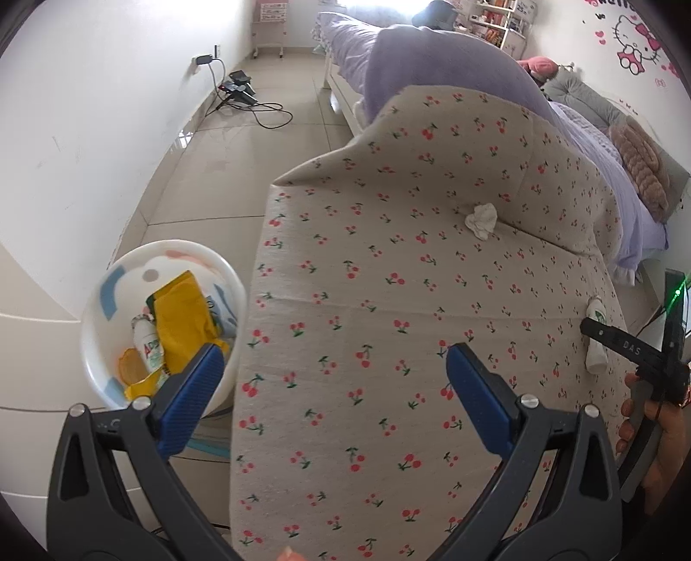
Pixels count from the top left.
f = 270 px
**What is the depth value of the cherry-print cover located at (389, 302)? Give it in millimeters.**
222mm or so.

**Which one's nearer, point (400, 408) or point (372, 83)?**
The closer one is point (400, 408).

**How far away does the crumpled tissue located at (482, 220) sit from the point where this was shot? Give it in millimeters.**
278mm, roughly.

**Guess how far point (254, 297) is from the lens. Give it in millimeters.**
Maybe 208mm.

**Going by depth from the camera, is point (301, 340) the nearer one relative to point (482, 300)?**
yes

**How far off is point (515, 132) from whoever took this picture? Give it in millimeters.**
I'd estimate 209mm.

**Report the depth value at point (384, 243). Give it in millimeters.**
The camera is 259mm from point (384, 243).

